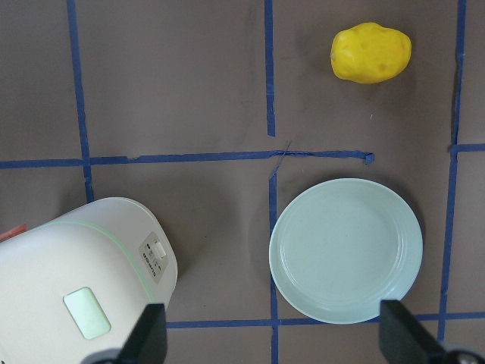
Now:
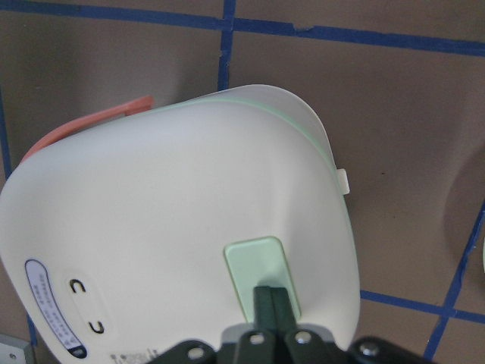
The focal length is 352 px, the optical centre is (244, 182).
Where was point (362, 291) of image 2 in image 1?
[217, 321]
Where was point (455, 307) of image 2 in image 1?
[278, 317]
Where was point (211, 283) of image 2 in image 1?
[60, 319]
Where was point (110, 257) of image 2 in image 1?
[3, 317]
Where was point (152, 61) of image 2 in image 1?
[39, 191]
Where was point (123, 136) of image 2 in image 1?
[4, 250]
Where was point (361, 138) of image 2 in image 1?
[185, 217]
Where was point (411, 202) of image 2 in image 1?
[228, 252]
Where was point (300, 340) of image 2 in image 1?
on the gripper
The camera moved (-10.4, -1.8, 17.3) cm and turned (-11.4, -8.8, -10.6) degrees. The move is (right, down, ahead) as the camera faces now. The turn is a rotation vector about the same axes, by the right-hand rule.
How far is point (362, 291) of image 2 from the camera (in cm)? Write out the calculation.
In image 1: (217, 321)
Lens distortion: small
Without the rotation = (217, 321) rotated by (11.4, 8.8, 10.6) degrees = (254, 243)
Parallax in x = 254 − 362 = -108 px
Pixels from centre = 254 − 244 = 10 px
Depth = (focal length × move right − pixels from centre × move ahead) ÷ parallax = (352 × (-10.4) − 10 × 17.3) ÷ (-108) = (-3660.8 − 173) ÷ (-108) = -3833.8 ÷ (-108) = 35.5 cm
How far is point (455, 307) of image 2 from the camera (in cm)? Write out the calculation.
In image 1: (278, 317)
Lens distortion: small
Without the rotation = (278, 317) rotated by (11.4, 8.8, 10.6) degrees = (312, 252)
Parallax in x = 312 − 455 = -143 px
Pixels from centre = 312 − 244 = 68 px
Depth = (focal length × move right − pixels from centre × move ahead) ÷ parallax = (352 × (-10.4) − 68 × 17.3) ÷ (-143) = (-3660.8 − 1176.4) ÷ (-143) = -4837.2 ÷ (-143) = 33.8 cm
